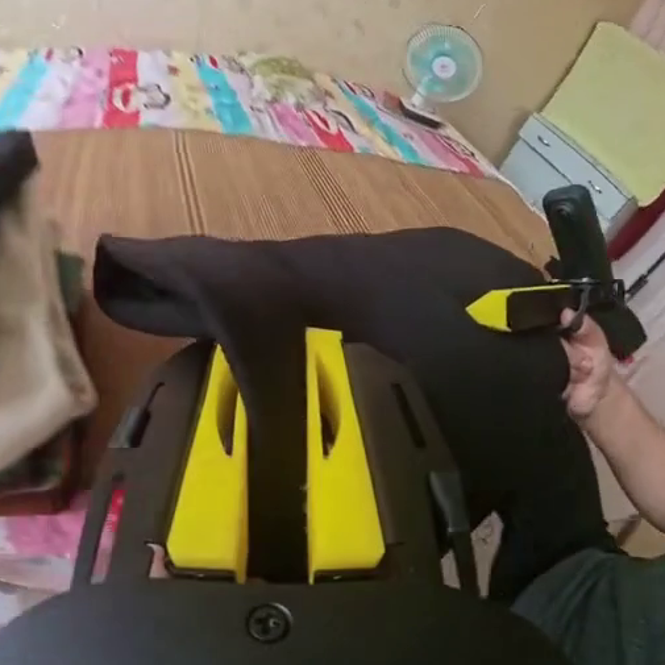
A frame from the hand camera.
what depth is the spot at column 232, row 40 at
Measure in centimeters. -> approximately 136.7 cm
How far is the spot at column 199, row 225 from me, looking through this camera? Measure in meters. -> approximately 0.663 m
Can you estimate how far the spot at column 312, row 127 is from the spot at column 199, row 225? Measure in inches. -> approximately 30.3 in
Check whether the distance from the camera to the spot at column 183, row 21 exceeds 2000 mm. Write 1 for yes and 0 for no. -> 0
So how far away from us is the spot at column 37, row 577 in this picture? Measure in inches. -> approximately 12.8 in
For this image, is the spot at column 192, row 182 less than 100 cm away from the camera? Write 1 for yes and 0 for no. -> 1
